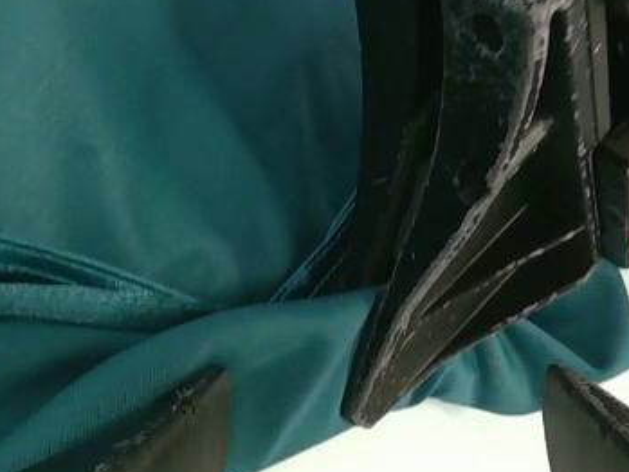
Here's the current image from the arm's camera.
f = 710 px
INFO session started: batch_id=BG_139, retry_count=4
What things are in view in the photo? Teal fabric, black gripper parts, a white surface
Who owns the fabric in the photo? I can't tell from the photo who owns the fabric.
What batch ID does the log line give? BG_139
Identify whichever of the spot at pixel (462, 47) and the point at (82, 80) lies farther from the camera. The more distant is the point at (82, 80).
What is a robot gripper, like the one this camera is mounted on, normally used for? It is normally used for grasping and moving objects.
